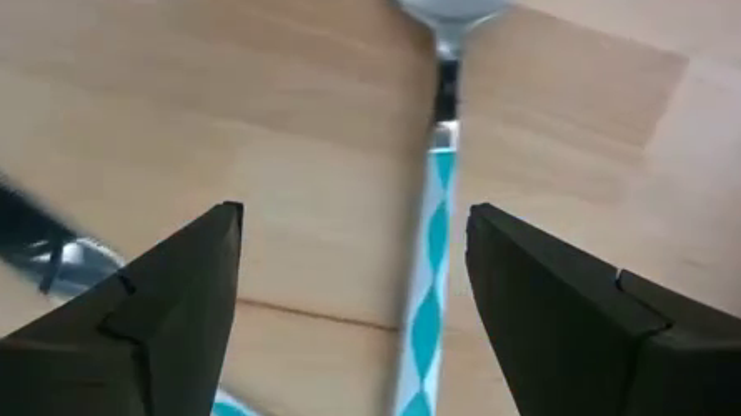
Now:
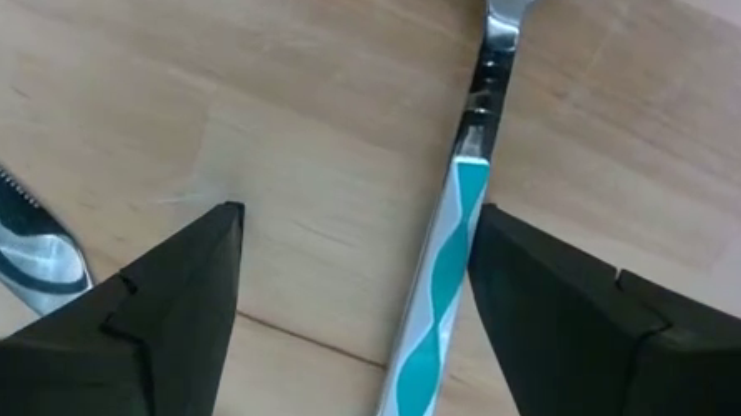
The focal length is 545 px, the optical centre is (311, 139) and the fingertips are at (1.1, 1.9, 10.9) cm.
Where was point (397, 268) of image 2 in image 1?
[392, 246]
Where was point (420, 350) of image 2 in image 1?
[424, 307]
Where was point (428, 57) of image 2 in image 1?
[395, 80]
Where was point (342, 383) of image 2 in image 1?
[355, 349]
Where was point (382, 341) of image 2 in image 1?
[389, 308]
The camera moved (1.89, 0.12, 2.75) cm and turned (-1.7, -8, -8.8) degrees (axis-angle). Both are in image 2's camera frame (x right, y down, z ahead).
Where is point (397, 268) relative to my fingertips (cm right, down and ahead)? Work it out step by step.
Same point in image 1: (392, 246)
Lens distortion: small
Without the rotation = (392, 246) rotated by (1.7, 8, 8.8) degrees = (454, 249)
Parallax in x = 454 - 397 = 57 px
Pixels from centre = 454 - 311 = 143 px
Depth = (focal length * move right - pixels from centre * move ahead) / parallax = (545 * 1.89 - 143 * 2.75) / 57 = (1030.05 - 393.25) / 57 = 636.8 / 57 = 11.2 cm
Right of the camera = (x - centre x) * depth / focal length = (397 - 311) * 11.2 / 545 = 1.8 cm
Down from the camera = (y - centre y) * depth / focal length = (268 - 139) * 11.2 / 545 = 2.7 cm
Offset = (right, down, depth) - fingertips = (1.8, 2.7, 11.2) - (1.1, 1.9, 10.9) = (0.7, 0.8, 0.3) cm
Between the fingers? yes
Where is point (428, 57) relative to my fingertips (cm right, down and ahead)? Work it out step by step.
Same point in image 1: (395, 80)
Lens distortion: small
Without the rotation = (395, 80) rotated by (1.7, 8, 8.8) degrees = (485, 81)
Parallax in x = 485 - 428 = 57 px
Pixels from centre = 485 - 311 = 174 px
Depth = (focal length * move right - pixels from centre * move ahead) / parallax = (545 * 1.89 - 174 * 2.75) / 57 = (1030.05 - 478.5) / 57 = 551.55 / 57 = 9.7 cm
Right of the camera = (x - centre x) * depth / focal length = (428 - 311) * 9.7 / 545 = 2.1 cm
Down from the camera = (y - centre y) * depth / focal length = (57 - 139) * 9.7 / 545 = -1.5 cm
Offset = (right, down, depth) - fingertips = (2.1, -1.5, 9.7) - (1.1, 1.9, 10.9) = (1.0, -3.4, -1.2) cm
Between the fingers? no
